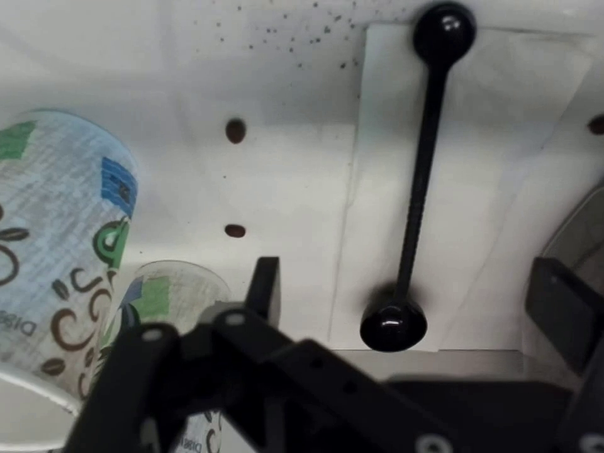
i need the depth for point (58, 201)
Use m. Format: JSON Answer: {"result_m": 0.167}
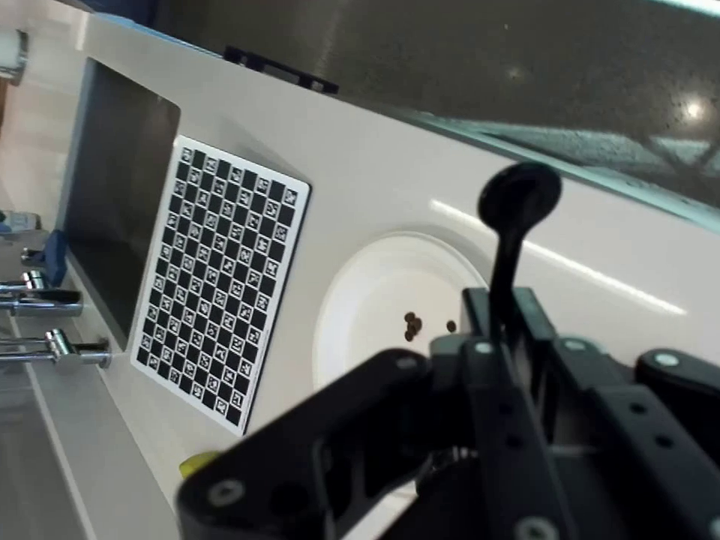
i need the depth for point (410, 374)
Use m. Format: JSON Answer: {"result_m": 0.115}
